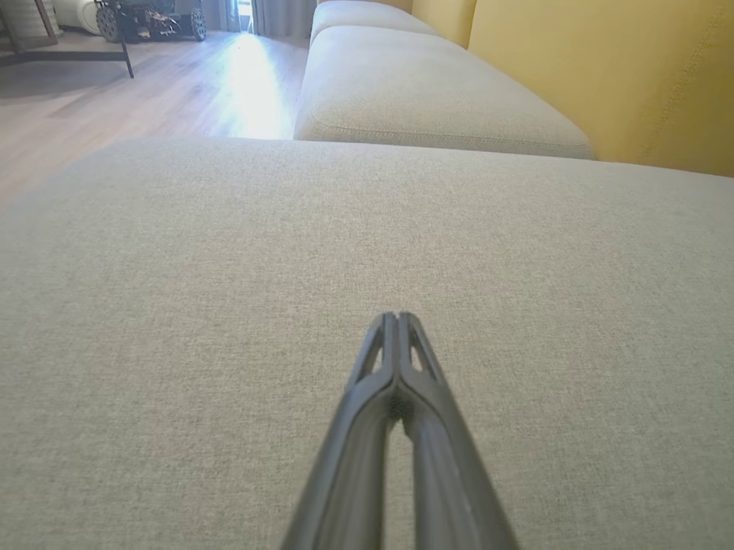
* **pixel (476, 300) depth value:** 23.9 cm
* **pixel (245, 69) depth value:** 229.7 cm
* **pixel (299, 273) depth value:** 25.1 cm
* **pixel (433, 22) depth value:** 190.0 cm
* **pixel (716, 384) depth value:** 20.2 cm
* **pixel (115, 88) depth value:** 178.5 cm
